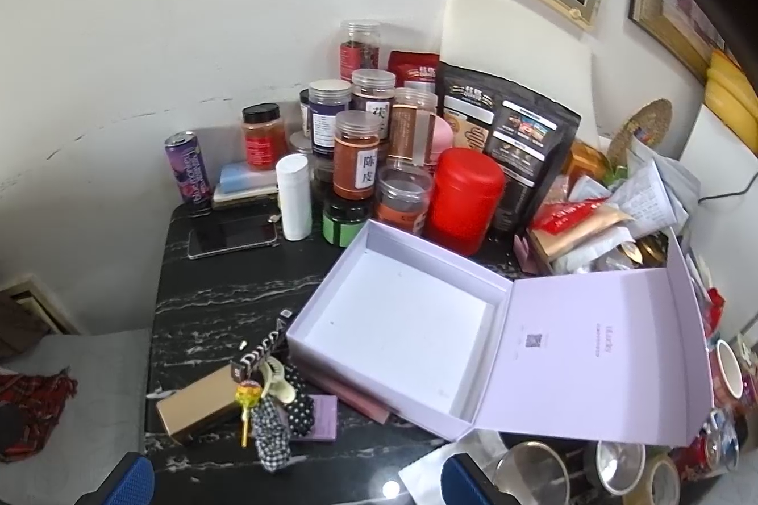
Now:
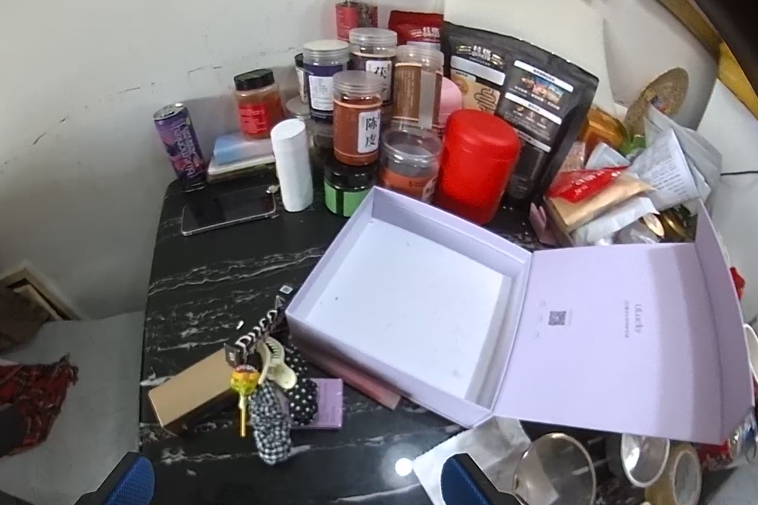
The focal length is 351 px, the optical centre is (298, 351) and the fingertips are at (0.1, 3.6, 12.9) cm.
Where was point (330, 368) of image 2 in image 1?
[326, 386]
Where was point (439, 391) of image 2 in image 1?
[426, 407]
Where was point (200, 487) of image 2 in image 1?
[203, 493]
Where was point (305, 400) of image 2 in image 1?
[303, 414]
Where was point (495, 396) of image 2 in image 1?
[476, 410]
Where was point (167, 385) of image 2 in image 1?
[173, 398]
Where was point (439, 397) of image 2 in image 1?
[426, 413]
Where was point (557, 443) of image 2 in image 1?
[534, 453]
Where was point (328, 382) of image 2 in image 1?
[324, 399]
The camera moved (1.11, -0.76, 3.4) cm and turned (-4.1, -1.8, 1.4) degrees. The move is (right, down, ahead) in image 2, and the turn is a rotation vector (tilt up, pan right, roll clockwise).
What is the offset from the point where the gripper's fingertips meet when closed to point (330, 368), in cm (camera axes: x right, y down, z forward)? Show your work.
Same point in image 1: (326, 386)
Lens distortion: small
With the camera's turn undone = (326, 386) rotated by (4.1, 1.8, -1.4) degrees = (338, 360)
Disparity in x = 338 - 330 = 8 px, too small to triangulate
Depth ≈ 36.1 cm
Right of the camera = (x - centre x) · depth / focal length = (330 - 298) · 36.1 / 351 = 3.3 cm
Down from the camera = (y - centre y) · depth / focal length = (368 - 351) · 36.1 / 351 = 1.7 cm
Offset = (right, down, depth) - fingertips = (3.3, 1.7, 36.1) - (0.1, 3.6, 12.9) = (3.2, -1.9, 23.2) cm
Between the fingers? no
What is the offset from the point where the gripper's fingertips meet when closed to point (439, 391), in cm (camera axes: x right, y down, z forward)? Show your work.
Same point in image 1: (426, 407)
Lens distortion: small
With the camera's turn undone = (426, 407) rotated by (4.1, 1.8, -1.4) degrees = (439, 379)
Disparity in y = 379 - 391 = -12 px
Pixels from centre = 379 - 351 = 28 px
Depth = (focal length · move down - pixels from centre · move ahead) / disparity = (351 · (-0.76) - 28 · 3.4) / (-12) = (-266.76 - 95.2) / (-12) = -361.96 / (-12) = 30.2 cm
Right of the camera ≈ 13.0 cm
Down from the camera ≈ 3.7 cm
Offset = (right, down, depth) - fingertips = (13.0, 3.7, 30.2) - (0.1, 3.6, 12.9) = (12.9, 0.1, 17.3) cm
Between the fingers? no
